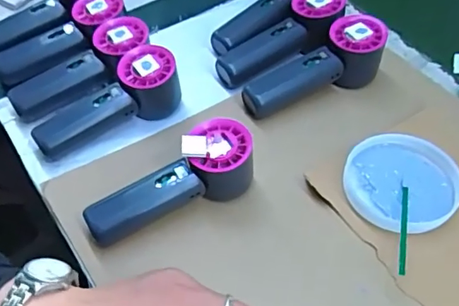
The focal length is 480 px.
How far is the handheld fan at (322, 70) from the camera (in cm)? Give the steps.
Edges: (252, 118), (385, 24)
Physical size ≈ 16.9 cm
Apparent size = √((385 − 252)² + (118 − 24)²) = 163 px
Distance from the camera = focal length × physical size ÷ apparent size = 480 × 16.9 ÷ 163 = 49.8 cm
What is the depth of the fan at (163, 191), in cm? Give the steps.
Edges: (83, 211), (252, 147)
Physical size ≈ 15.7 cm
Apparent size = √((252 − 83)² + (211 − 147)²) = 181 px
Distance from the camera = focal length × physical size ÷ apparent size = 480 × 15.7 ÷ 181 = 41.6 cm
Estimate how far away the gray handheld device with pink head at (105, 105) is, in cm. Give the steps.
Edges: (31, 130), (178, 75)
Physical size ≈ 15.3 cm
Apparent size = √((178 − 31)² + (130 − 75)²) = 157 px
Distance from the camera = focal length × physical size ÷ apparent size = 480 × 15.3 ÷ 157 = 46.8 cm
